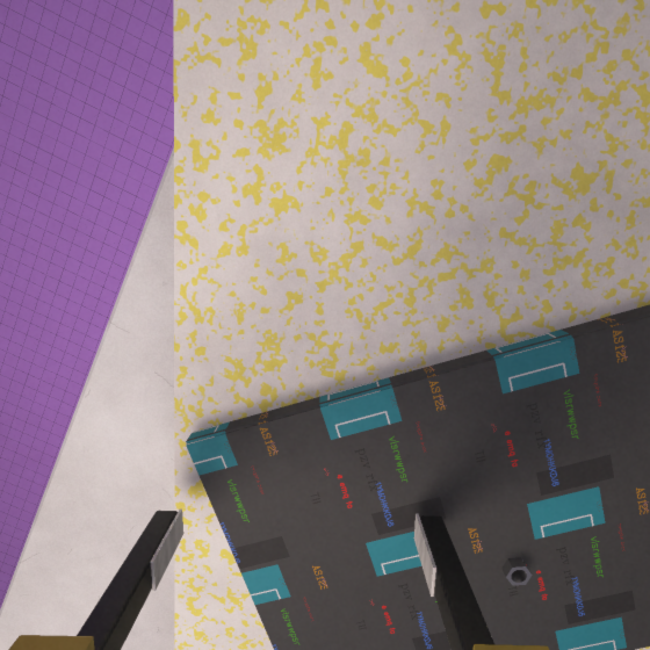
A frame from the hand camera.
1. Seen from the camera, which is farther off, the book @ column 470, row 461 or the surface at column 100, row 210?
The surface at column 100, row 210.
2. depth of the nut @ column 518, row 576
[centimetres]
Around 17.9 centimeters.
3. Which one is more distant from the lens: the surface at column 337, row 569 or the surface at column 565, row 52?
The surface at column 337, row 569.
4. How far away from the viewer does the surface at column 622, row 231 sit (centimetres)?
Around 15.4 centimeters.
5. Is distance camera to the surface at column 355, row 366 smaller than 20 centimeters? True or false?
True.
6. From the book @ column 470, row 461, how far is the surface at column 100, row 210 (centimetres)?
Around 96.3 centimeters.
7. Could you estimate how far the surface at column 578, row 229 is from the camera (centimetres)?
Around 15.4 centimeters.
